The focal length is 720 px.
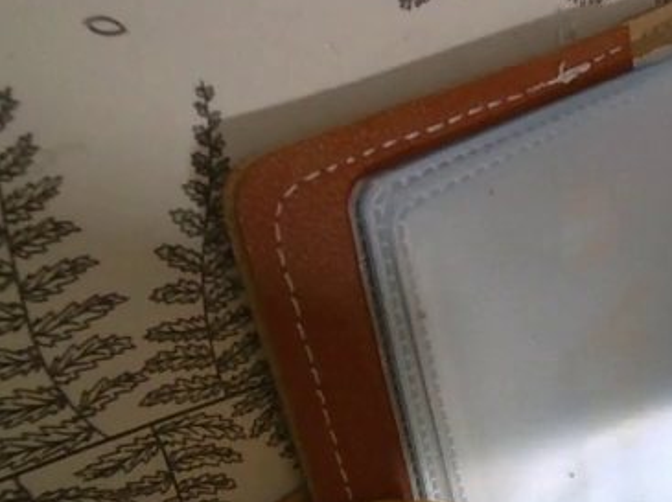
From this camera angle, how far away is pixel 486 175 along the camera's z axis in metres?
0.082

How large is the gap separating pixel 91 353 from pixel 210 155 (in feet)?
0.074

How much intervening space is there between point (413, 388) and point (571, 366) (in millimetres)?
27

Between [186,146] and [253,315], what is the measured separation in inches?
0.77

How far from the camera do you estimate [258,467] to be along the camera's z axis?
8.4 centimetres

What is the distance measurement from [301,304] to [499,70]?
0.036 metres

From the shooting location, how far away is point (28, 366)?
6.8 centimetres

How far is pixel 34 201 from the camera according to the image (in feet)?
0.212

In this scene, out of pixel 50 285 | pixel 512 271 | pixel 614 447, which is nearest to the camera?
pixel 50 285

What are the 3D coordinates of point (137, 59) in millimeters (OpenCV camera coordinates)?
(-18, -17, 66)

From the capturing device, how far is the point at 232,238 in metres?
0.073

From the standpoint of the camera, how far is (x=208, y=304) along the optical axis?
7.6cm

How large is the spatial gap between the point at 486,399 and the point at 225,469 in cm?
3.4

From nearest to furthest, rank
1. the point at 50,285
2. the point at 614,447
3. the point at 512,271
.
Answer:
the point at 50,285 < the point at 512,271 < the point at 614,447

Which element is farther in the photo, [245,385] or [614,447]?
[614,447]

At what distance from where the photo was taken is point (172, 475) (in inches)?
3.09

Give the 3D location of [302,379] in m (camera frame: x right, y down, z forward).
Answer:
(-0.004, 0.014, 0.079)

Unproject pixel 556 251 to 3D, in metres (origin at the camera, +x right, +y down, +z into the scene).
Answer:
(0.028, 0.000, 0.090)

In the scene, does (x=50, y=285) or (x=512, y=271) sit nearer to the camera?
(x=50, y=285)

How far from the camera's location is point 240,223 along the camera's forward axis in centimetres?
7.1

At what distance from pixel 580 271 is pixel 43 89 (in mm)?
67

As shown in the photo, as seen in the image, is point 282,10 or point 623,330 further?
point 623,330

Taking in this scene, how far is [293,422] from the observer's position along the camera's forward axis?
3.18 inches
